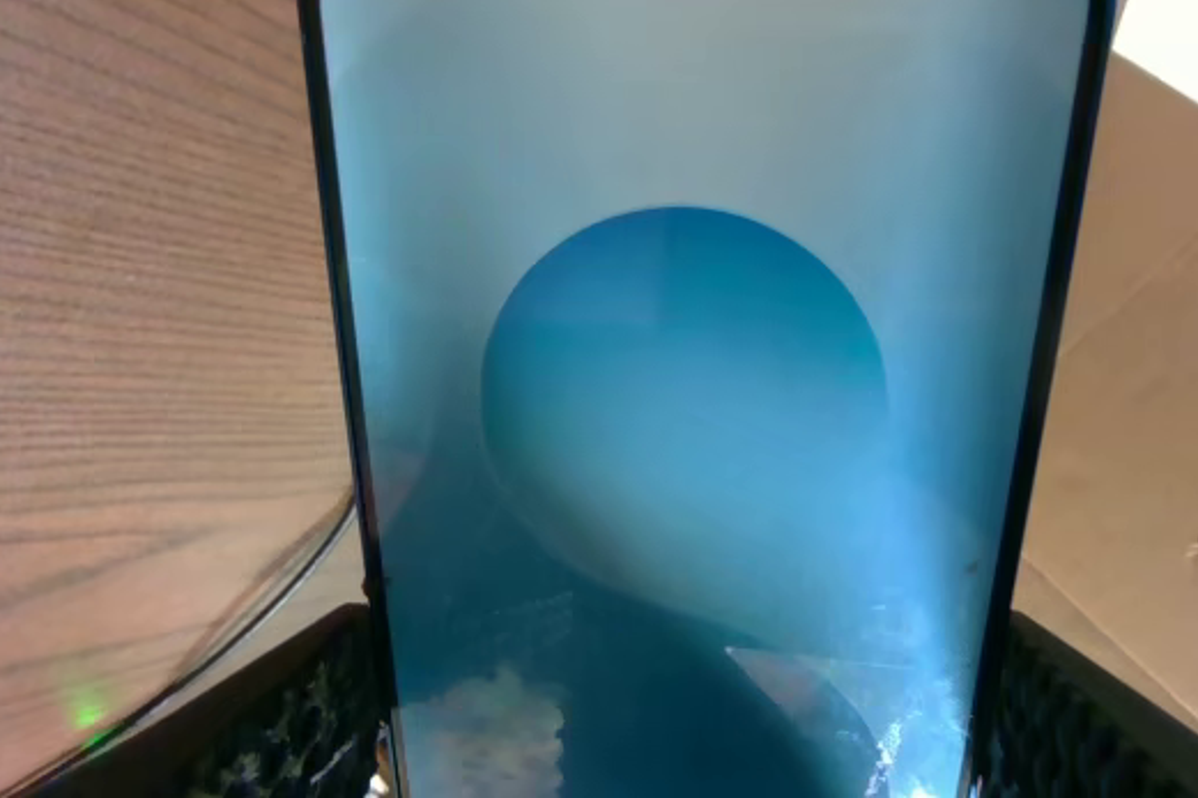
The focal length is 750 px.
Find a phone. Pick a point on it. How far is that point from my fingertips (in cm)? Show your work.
Where the fingertips would meet: at (681, 649), depth ~ 9.5 cm
Phone: at (700, 185), depth ~ 7.4 cm
Forward = object depth - fingertip depth = 7.4 - 9.5 = -2.1 cm
Right of the fingertips ~ 0.2 cm
Down from the fingertips ~ -5.3 cm
Distance = sqrt(forward**2 + right**2 + down**2) = sqrt((-2.1)**2 + 0.2**2 + (-5.3)**2) = 5.7 cm
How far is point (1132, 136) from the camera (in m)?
0.68
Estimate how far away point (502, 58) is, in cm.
7.1
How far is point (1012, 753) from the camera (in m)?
0.08
